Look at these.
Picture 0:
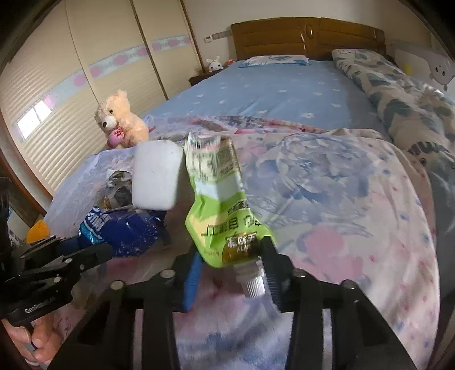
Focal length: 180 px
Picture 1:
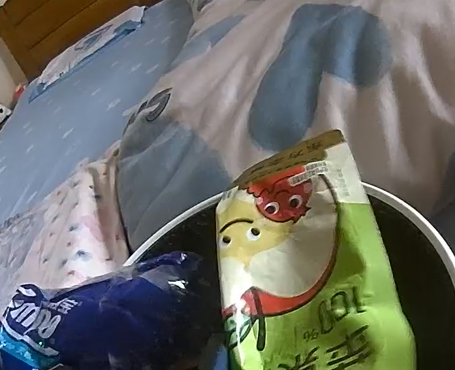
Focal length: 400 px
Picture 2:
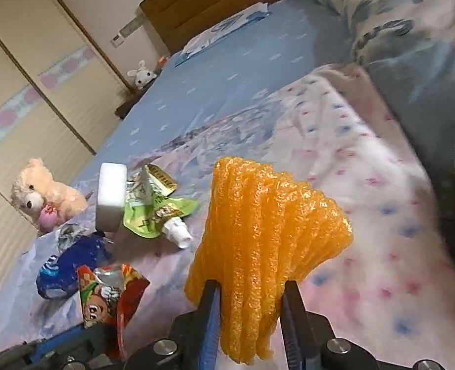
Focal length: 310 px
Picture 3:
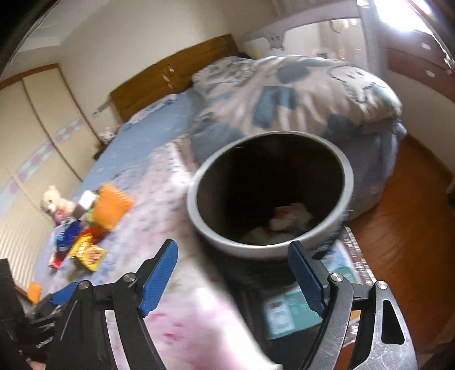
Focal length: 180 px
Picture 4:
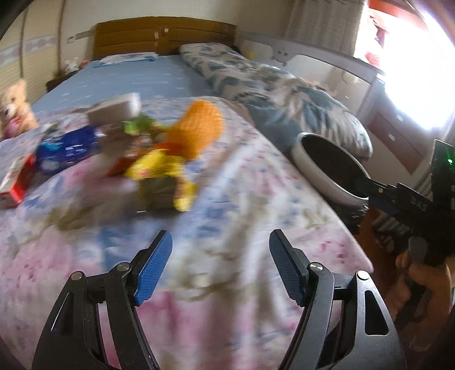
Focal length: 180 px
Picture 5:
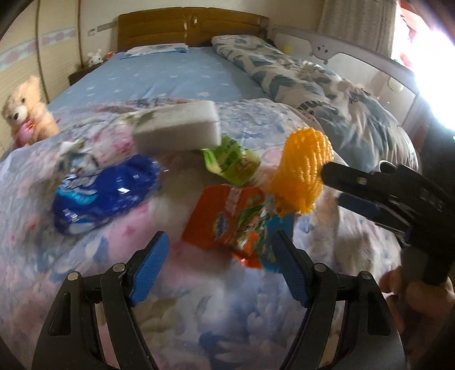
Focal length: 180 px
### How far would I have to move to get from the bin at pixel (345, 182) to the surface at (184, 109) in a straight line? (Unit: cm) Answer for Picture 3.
120.3 cm.

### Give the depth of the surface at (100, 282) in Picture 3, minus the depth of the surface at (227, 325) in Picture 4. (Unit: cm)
8.7 cm.

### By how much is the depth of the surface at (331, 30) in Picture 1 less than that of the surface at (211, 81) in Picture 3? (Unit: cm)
81.5 cm.

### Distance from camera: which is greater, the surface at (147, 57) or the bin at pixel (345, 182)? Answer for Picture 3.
The surface at (147, 57).

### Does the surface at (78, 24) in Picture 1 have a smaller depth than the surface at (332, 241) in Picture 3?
Nope.

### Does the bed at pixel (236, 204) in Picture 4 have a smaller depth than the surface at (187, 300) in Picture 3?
Nope.

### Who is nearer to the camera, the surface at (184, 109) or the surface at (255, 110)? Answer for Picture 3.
The surface at (255, 110).

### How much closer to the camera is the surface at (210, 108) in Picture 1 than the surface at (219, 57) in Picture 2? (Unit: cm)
96.8 cm.

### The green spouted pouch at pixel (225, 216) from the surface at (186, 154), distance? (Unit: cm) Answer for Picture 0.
5.0 cm.

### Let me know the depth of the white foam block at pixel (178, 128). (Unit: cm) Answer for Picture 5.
13.8 cm.

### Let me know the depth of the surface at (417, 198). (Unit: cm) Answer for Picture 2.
15.9 cm.

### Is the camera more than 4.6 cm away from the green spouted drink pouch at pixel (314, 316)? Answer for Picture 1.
Yep.

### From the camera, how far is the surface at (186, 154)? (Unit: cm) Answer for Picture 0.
11.7 cm.

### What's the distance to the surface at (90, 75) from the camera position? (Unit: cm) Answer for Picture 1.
140.4 cm.

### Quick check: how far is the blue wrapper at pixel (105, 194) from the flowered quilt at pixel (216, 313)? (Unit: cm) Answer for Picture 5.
12.2 cm.

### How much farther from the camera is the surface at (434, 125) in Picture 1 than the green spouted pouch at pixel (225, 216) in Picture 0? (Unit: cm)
11.4 cm.

